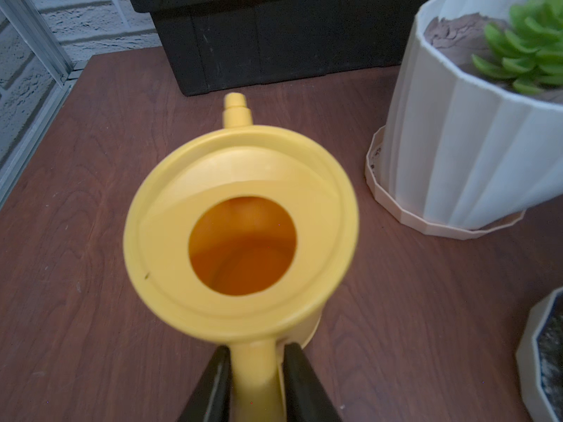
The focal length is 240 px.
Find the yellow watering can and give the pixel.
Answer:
(241,234)

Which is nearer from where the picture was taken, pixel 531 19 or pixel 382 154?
pixel 531 19

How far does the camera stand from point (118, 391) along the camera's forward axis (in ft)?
0.52

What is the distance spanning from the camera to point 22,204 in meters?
0.25

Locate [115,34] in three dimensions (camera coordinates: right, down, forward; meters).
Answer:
(-0.312, -0.310, 0.424)

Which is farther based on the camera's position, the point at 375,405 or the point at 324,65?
the point at 324,65

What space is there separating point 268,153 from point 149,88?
1.178 feet

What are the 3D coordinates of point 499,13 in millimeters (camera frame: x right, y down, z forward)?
(153, -130, 187)

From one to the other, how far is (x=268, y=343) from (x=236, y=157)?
70 mm

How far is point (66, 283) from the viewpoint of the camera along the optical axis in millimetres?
198

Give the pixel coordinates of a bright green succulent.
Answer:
(548, 55)

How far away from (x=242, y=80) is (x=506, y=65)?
277 millimetres

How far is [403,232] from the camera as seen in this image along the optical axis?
221mm

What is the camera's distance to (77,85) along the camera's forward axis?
1.220 ft

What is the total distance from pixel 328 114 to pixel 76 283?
0.32 meters

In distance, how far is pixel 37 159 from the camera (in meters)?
0.28

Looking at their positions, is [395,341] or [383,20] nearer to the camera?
[395,341]

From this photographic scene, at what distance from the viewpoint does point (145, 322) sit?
7.13 inches

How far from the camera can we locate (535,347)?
16.2 centimetres
